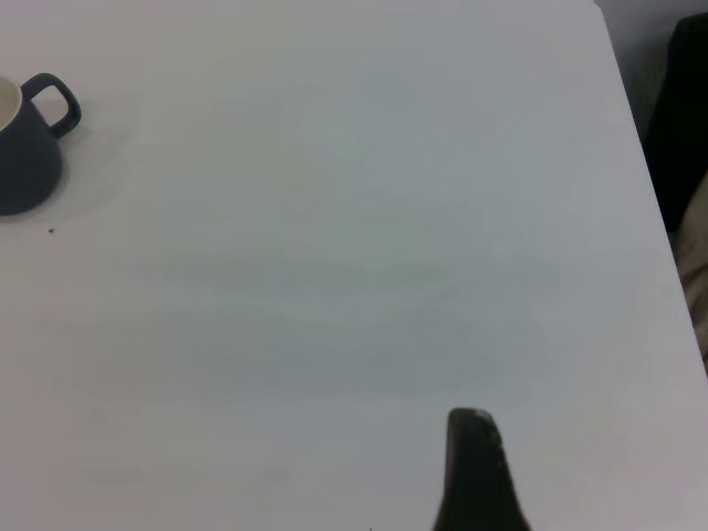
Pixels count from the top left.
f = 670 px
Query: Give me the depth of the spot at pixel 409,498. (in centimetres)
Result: About 44.8 centimetres
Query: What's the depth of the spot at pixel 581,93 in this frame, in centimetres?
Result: About 62.7 centimetres
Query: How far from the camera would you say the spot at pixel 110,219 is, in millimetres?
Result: About 555 millimetres
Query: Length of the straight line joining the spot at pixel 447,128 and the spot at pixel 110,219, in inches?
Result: About 11.8 inches
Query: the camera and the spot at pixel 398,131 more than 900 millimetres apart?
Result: No
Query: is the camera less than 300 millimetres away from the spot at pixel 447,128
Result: No
